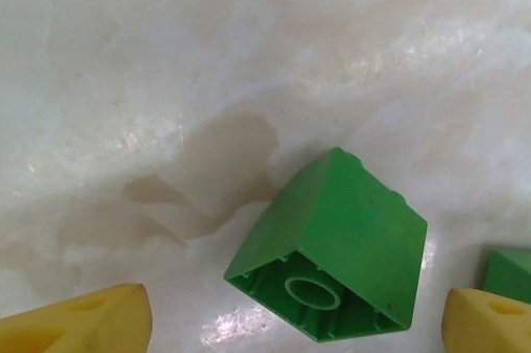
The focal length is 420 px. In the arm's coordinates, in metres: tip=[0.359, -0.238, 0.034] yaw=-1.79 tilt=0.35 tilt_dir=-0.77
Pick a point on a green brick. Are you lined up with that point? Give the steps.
Green brick: at (329, 258)
Going straight down, the gripper lands at: (295, 304)
Gap right in the picture ~ 0.004 m
Gap up in the picture ~ 0.016 m
Picture right, in the arm's axes = (cos(yaw), sin(yaw)) = (cos(-1.79), sin(-1.79)) = (-0.217, -0.976)
Picture up, in the arm's axes = (-sin(yaw), cos(yaw)) = (0.976, -0.217)
Move = gap right * picture right + gap up * picture up = 0.004 * (-0.217, -0.976) + 0.016 * (0.976, -0.217) = (0.015, -0.007) m
Target = tip + move = (0.359, -0.238) + (0.015, -0.007) = (0.374, -0.245) m
Length of the move = sqrt(0.015**2 + (-0.007)**2) = 0.017 m
Lined up (within 0.02 m)? 0.017 < 0.02, so yes
